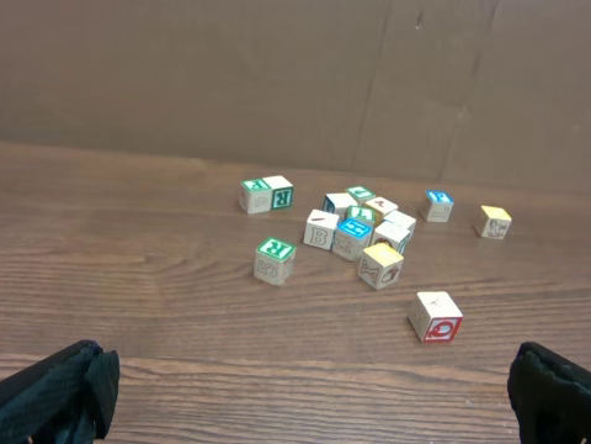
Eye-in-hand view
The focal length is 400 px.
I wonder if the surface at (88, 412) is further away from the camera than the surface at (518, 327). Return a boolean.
False

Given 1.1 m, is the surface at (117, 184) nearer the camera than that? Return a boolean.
True

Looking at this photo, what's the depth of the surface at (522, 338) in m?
0.357 m

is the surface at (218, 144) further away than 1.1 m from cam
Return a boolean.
False

